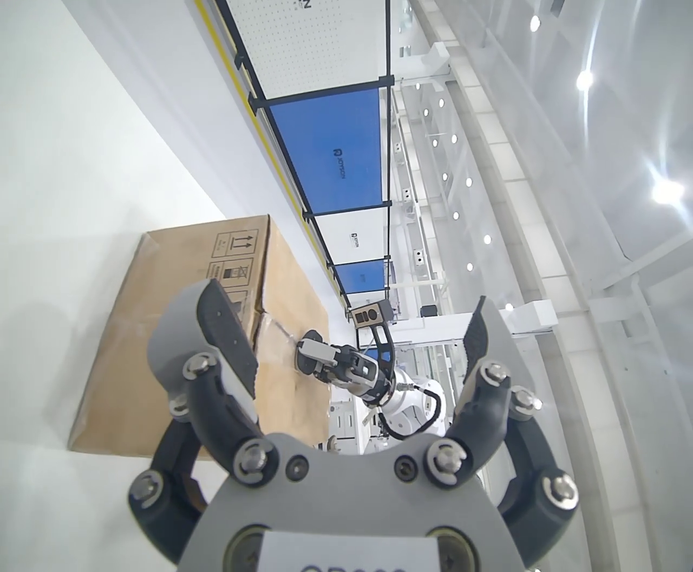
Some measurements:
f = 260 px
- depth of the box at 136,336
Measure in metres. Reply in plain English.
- The camera sees the box at 136,336 at a depth of 0.24 m.
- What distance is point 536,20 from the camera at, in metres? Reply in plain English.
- In camera coordinates, point 536,20 has a depth of 5.90 m.
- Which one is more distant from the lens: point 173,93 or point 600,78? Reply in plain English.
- Seen from the camera, of point 173,93 and point 600,78 the further one is point 600,78.
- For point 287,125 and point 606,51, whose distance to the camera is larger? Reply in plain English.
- Comparing how far point 287,125 and point 606,51 are from the camera, the farther is point 606,51.
